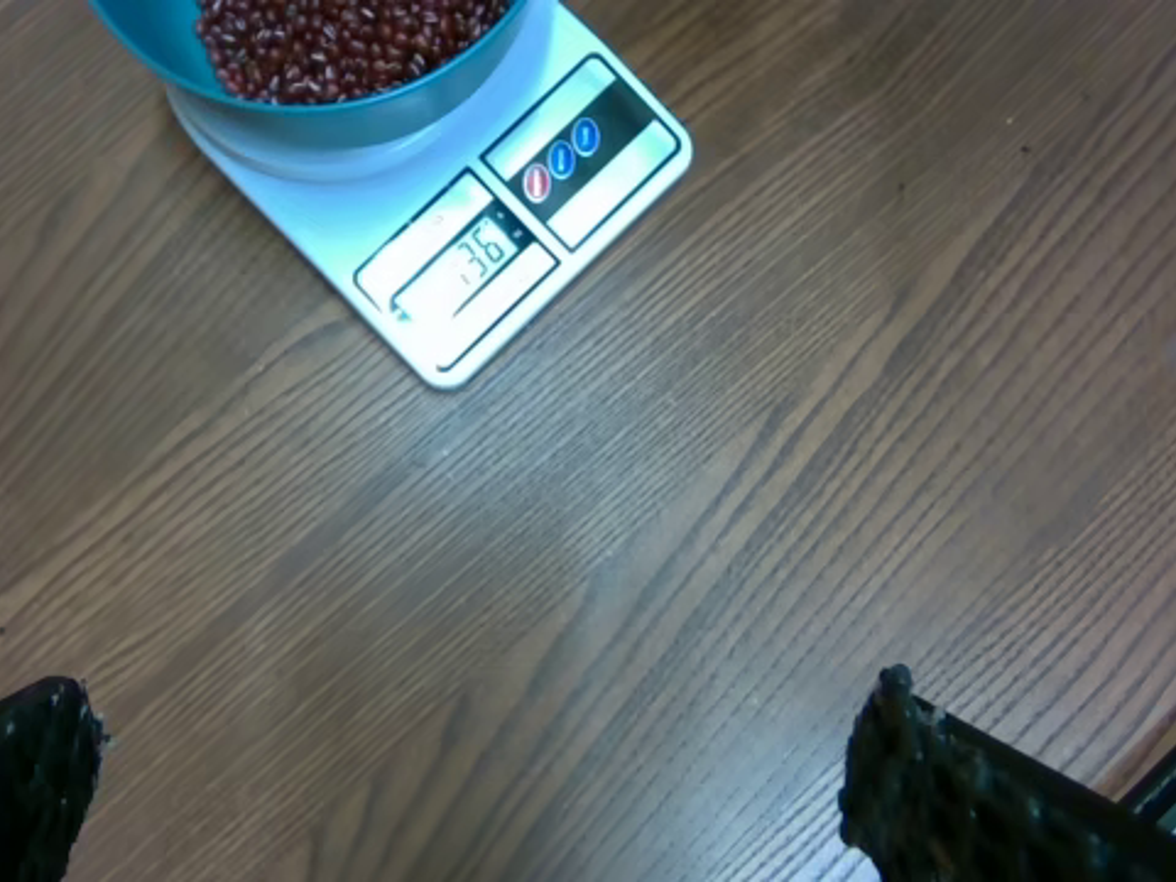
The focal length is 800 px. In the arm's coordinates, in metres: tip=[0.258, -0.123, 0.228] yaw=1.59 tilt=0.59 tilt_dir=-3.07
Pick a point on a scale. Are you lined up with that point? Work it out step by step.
Scale: at (449, 221)
Spot straight below the gripper: (498, 602)
Gap right in the picture: about -0.022 m
Gap up in the picture: about 0.155 m
Picture right, in the arm's axes = (cos(yaw), sin(yaw)) = (cos(1.59), sin(1.59)) = (-0.019, 1.000)
Picture up, in the arm's axes = (-sin(yaw), cos(yaw)) = (-1.000, -0.019)
Move = gap right * picture right + gap up * picture up = -0.022 * (-0.019, 1.000) + 0.155 * (-1.000, -0.019) = (-0.155, -0.025) m
Goal = tip + move = (0.258, -0.123) + (-0.155, -0.025) = (0.103, -0.148) m
Distance to move = sqrt((-0.155)^2 + (-0.025)^2) = 0.157 m
Lined up (within 0.02 m)? 0.157 >= 0.02, so no
